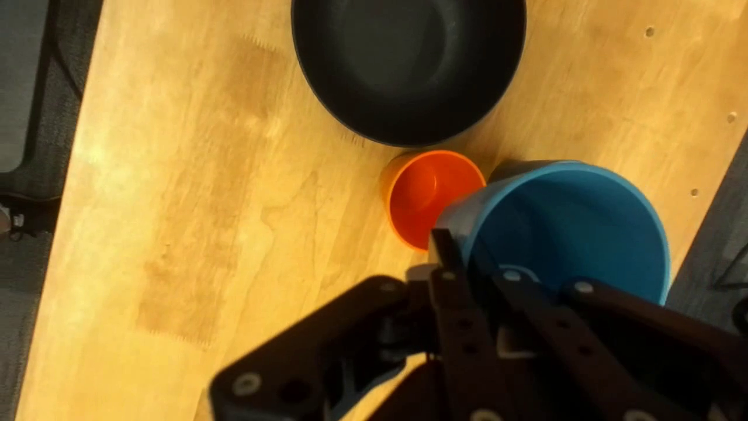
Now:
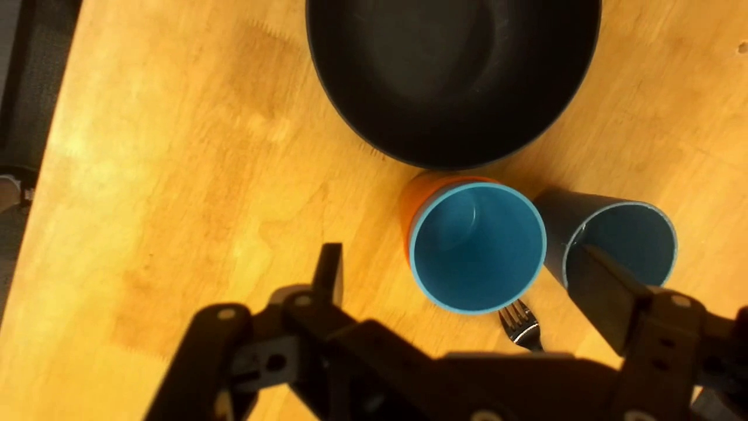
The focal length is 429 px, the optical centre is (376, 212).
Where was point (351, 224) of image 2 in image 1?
[340, 204]
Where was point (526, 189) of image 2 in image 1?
[485, 163]
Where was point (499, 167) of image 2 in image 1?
[461, 145]
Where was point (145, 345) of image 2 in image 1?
[167, 328]
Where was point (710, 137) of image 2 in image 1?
[632, 107]
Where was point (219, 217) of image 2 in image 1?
[225, 207]
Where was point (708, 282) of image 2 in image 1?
hidden
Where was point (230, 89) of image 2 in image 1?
[228, 96]
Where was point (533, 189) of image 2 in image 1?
[491, 163]
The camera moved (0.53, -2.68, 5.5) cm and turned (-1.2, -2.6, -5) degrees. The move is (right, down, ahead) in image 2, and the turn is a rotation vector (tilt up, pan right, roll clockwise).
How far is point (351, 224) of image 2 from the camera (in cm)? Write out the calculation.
In image 1: (340, 204)
Lens distortion: small
Corrected for the turn = (340, 204) rotated by (1.2, 2.6, 5) degrees = (361, 193)
Shift in y = 193 - 224 = -31 px
Pixels from centre = 193 - 212 = -19 px
Depth = (focal length * move down - pixels from centre * move ahead) / shift = (429 * (-2.68) - (-19) * 5.5) / (-31) = (-1149.72 - (-104.5)) / (-31) = -1045.22 / (-31) = 33.7 cm
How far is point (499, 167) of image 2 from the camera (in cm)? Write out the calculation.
In image 1: (461, 145)
Lens distortion: small
Corrected for the turn = (461, 145) rotated by (1.2, 2.6, 5) degrees = (488, 144)
Shift in y = 144 - 167 = -23 px
Pixels from centre = 144 - 212 = -68 px
Depth = (focal length * move down - pixels from centre * move ahead) / shift = (429 * (-2.68) - (-68) * 5.5) / (-23) = (-1149.72 - (-374)) / (-23) = -775.72 / (-23) = 33.7 cm
